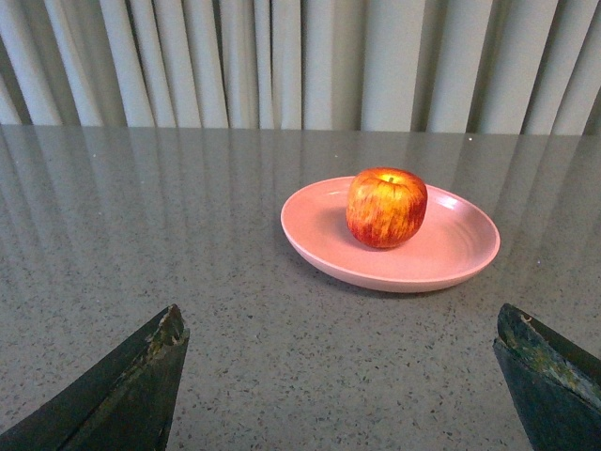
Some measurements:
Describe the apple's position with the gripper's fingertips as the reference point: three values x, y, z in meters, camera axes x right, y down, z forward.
(0.061, -0.043, 0.202)
